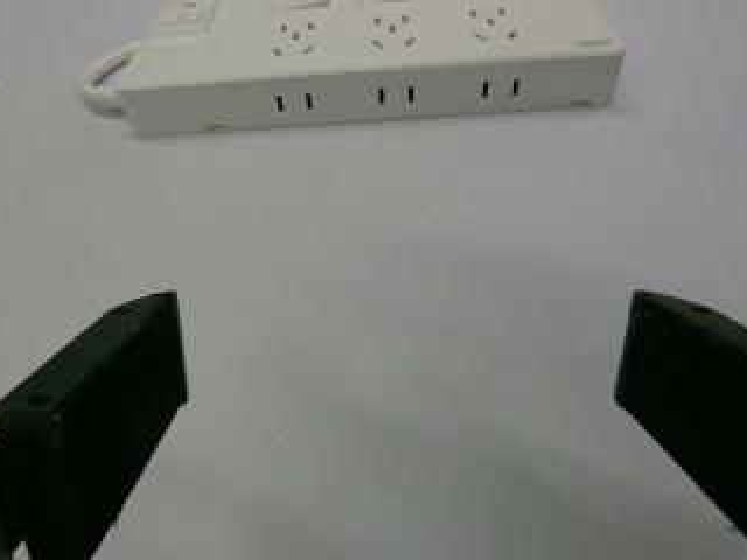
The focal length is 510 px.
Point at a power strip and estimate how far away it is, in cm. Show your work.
Location: (257, 64)
Endpoints: (125, 71), (617, 38)
Size in the image = sqrt((617 - 125)**2 + (71 - 38)**2) = 493 px
Physical size ~ 21.0 cm
Depth = focal length * physical size / size in the image = 510 * 21.0 / 493 = 21.7 cm
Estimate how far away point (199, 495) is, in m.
0.125
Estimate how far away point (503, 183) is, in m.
0.192
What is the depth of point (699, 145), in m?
0.197
